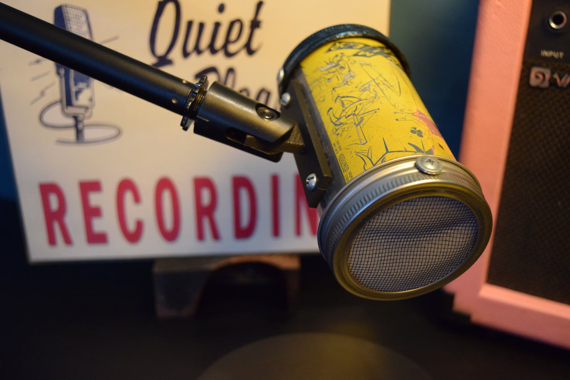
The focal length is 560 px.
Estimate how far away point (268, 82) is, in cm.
40.7
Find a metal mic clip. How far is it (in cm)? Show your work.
Pixel: (240, 122)
Opposite edges: (186, 99), (303, 147)
Size in the image = √((303 − 186)² + (147 − 99)²) = 126 px
True size ≈ 5.8 cm
Distance from the camera = focal length × true size ÷ size in the image = 560 × 5.8 ÷ 126 = 25.8 cm
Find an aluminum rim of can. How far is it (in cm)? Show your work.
Pixel: (389, 195)
Opposite edges: (317, 240), (480, 186)
Size in the image = √((480 − 317)² + (240 − 186)²) = 172 px
True size ≈ 7.0 cm
Distance from the camera = focal length × true size ÷ size in the image = 560 × 7.0 ÷ 172 = 22.8 cm
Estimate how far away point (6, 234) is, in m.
0.507
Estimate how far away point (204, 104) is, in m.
0.254
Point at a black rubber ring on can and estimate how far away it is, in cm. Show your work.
Pixel: (329, 38)
Opposite edges: (285, 60), (385, 36)
Size in the image = √((385 − 285)² + (60 − 36)²) = 103 px
True size ≈ 5.7 cm
Distance from the camera = focal length × true size ÷ size in the image = 560 × 5.7 ÷ 103 = 31.0 cm
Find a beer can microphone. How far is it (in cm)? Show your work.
Pixel: (378, 168)
Opposite edges: (318, 31), (432, 289)
Size in the image = √((432 − 318)² + (289 − 31)²) = 282 px
True size ≈ 12.4 cm
Distance from the camera = focal length × true size ÷ size in the image = 560 × 12.4 ÷ 282 = 24.6 cm
